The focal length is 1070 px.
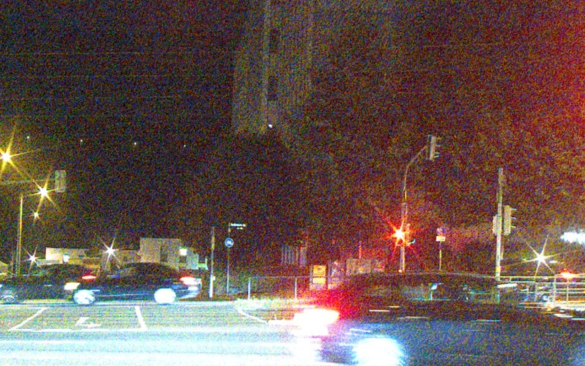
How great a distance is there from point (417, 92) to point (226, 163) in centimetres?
1087

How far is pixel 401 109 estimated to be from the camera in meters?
59.0

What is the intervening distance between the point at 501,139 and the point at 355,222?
7963 mm

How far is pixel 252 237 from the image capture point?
2323 inches

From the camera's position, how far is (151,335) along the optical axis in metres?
21.8

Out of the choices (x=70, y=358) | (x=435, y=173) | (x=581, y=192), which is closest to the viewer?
(x=70, y=358)

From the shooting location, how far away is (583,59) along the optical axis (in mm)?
52857

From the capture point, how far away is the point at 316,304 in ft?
48.4

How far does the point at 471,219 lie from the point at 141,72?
1260 inches

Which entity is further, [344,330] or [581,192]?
[581,192]

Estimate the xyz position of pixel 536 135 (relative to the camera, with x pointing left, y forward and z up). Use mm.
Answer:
(-11827, 53615, 2173)

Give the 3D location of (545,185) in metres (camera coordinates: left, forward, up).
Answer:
(-12.22, 53.38, -0.16)

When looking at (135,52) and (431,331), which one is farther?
(135,52)

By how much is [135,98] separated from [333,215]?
84.4 ft

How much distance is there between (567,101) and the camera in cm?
5356

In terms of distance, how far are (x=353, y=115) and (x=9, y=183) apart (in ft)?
72.3

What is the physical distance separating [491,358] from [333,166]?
37736 millimetres

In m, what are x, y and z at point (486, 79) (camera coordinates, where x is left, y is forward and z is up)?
(-9.59, 54.86, 4.89)

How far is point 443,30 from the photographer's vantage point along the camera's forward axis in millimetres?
59027

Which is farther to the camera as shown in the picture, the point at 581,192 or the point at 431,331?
the point at 581,192

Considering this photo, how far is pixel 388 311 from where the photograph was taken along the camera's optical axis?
48.2 ft

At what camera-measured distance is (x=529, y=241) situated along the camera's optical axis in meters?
58.9

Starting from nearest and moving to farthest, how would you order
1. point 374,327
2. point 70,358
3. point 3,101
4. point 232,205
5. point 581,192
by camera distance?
1. point 374,327
2. point 70,358
3. point 3,101
4. point 581,192
5. point 232,205
